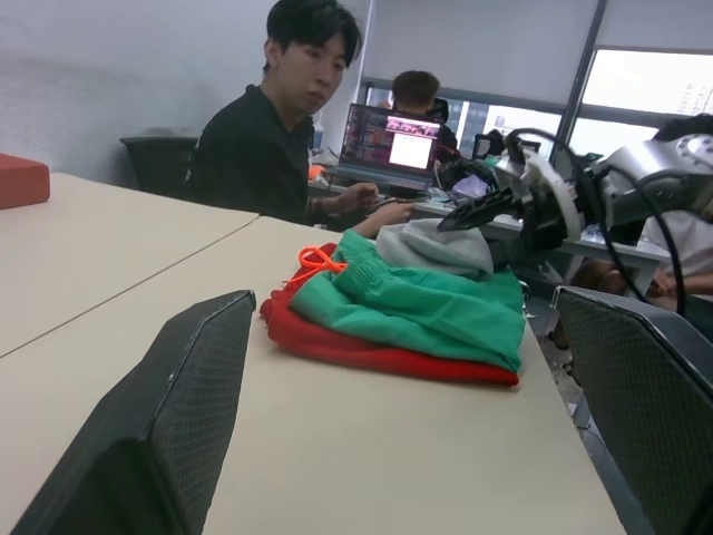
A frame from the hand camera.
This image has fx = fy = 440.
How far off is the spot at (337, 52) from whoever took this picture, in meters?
0.883 meters
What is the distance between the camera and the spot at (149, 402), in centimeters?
5.9 centimeters
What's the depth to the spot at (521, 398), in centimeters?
34.8 centimeters
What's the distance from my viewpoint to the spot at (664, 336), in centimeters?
6.9 centimeters
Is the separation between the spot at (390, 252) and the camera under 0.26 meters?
No
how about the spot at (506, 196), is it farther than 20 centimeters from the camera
Yes
